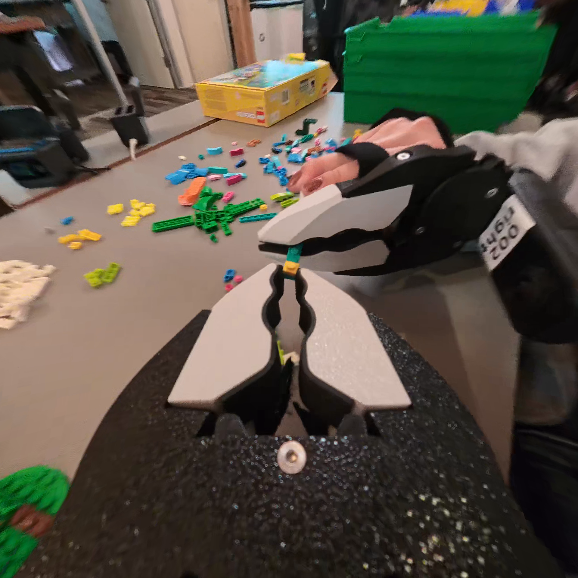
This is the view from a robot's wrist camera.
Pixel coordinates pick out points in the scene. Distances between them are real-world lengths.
> Length of the straight line joining the spot at (334, 65) and the spot at (355, 44)?
159.5 cm
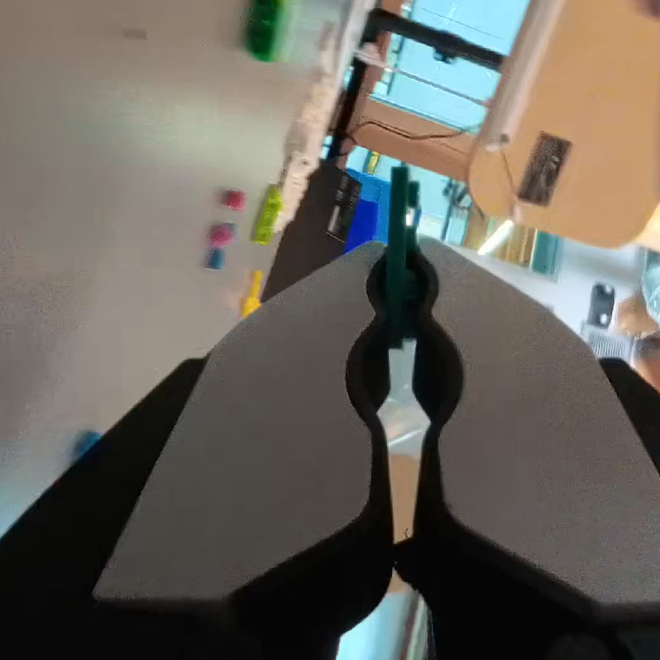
> Length of the straight line joining the spot at (450, 601) and the spot at (198, 351)?
21.9 cm
